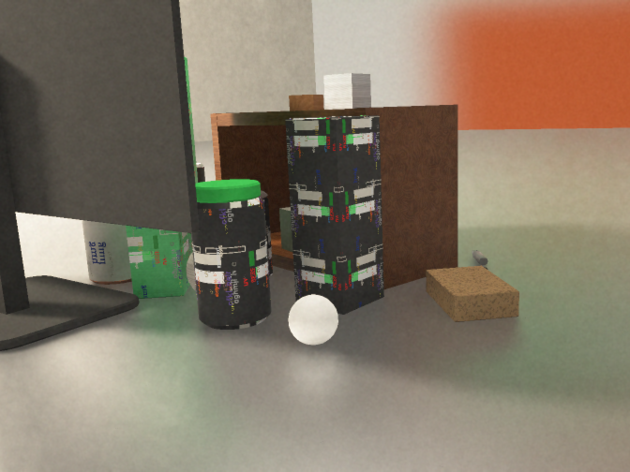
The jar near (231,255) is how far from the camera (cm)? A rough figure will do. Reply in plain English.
In this image, the depth of the jar near (231,255) is roughly 59 cm.
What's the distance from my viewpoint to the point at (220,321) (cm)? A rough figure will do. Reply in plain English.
The point at (220,321) has a depth from the camera of 61 cm.
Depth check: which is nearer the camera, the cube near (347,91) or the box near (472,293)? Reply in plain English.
For the cube near (347,91) versus the box near (472,293), closer to the camera is the box.
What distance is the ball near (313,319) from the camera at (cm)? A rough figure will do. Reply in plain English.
The distance from the camera to the ball near (313,319) is 54 cm.
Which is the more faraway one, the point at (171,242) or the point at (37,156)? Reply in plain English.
Depth comparison of the point at (171,242) and the point at (37,156): the farther is the point at (171,242).
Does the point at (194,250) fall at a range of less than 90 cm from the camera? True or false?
True.
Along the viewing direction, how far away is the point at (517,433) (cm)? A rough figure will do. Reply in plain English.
The z-distance from the camera to the point at (517,433) is 39 cm.
